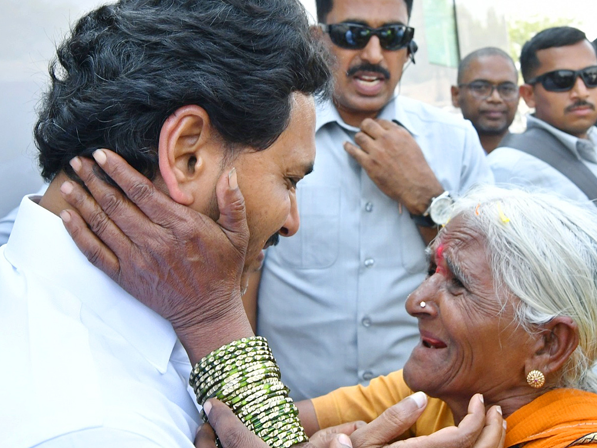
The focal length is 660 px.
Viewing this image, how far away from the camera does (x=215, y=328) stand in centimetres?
140

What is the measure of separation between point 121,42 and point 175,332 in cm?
61

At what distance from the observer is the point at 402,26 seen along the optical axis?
3116mm

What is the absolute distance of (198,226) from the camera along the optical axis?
1.33 meters

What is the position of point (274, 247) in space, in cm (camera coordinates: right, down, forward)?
(-11, 11, 293)

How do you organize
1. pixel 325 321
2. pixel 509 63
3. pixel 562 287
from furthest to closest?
1. pixel 509 63
2. pixel 325 321
3. pixel 562 287

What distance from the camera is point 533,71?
4243 mm

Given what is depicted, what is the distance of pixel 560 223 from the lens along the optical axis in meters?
1.98

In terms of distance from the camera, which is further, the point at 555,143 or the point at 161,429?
the point at 555,143

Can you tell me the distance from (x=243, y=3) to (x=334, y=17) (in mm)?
1871

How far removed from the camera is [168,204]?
4.30 feet

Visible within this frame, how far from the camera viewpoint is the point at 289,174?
1478mm

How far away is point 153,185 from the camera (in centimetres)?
133

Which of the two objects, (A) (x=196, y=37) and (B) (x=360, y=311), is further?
(B) (x=360, y=311)

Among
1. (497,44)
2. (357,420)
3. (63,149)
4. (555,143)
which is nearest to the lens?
(63,149)

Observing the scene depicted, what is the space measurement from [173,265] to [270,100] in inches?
15.5

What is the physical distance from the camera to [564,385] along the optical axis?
1.98 m

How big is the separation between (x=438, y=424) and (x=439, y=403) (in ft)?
0.28

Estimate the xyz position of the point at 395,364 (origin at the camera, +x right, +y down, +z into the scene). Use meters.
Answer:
(0.42, 0.61, 2.83)

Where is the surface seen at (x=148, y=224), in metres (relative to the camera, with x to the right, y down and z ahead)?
(-0.30, 0.00, 1.31)

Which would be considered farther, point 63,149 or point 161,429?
point 63,149

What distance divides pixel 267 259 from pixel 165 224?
1657 millimetres

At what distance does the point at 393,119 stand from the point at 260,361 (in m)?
2.01
